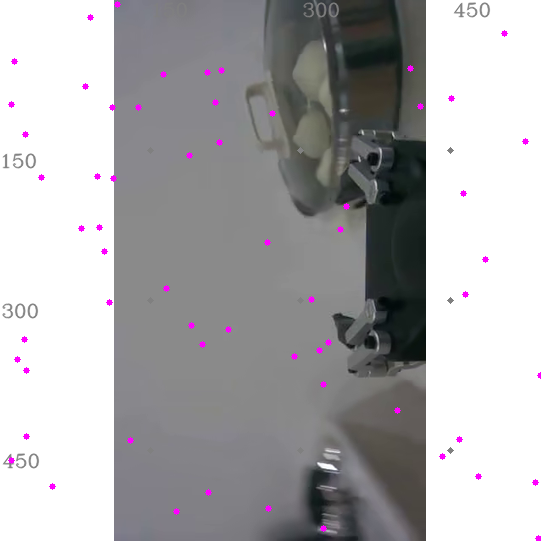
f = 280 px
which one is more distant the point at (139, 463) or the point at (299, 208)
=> The point at (139, 463).
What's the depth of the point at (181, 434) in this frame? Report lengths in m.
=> 0.675 m.
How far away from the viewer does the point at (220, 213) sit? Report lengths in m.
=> 0.702 m.
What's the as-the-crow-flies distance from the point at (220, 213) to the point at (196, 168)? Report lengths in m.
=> 0.129 m.
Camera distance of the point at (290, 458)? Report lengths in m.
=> 0.700 m.
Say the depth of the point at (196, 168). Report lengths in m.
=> 0.699 m.
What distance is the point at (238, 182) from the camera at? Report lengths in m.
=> 0.709 m.
